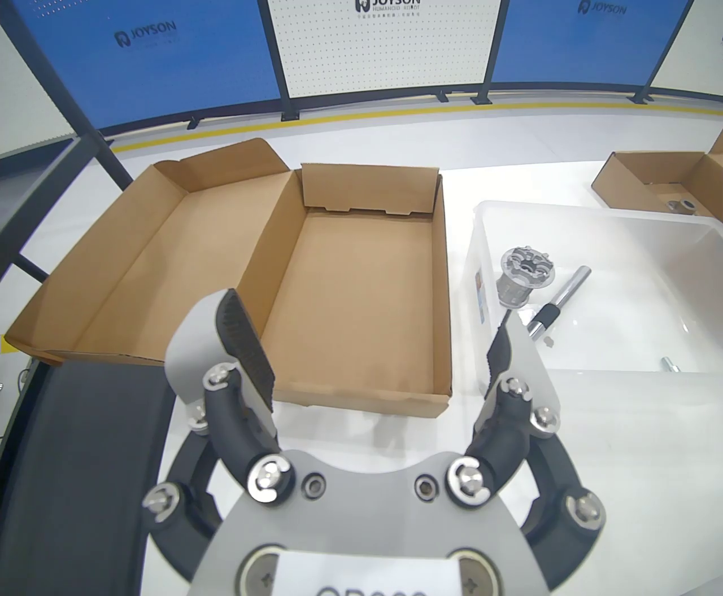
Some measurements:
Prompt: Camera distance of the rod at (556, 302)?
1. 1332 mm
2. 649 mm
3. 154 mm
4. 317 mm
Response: 4.

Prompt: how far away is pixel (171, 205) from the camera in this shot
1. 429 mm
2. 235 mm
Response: 1.

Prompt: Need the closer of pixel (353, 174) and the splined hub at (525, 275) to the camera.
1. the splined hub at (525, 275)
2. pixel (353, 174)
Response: 1.

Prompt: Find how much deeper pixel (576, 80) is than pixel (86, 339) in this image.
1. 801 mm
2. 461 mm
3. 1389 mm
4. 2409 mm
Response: 3.

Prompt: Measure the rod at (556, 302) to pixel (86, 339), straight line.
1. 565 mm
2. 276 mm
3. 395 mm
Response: 1.

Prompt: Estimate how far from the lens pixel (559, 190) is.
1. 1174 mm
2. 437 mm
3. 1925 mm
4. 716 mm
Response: 2.

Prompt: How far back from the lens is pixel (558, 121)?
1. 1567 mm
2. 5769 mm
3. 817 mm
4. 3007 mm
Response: 1.

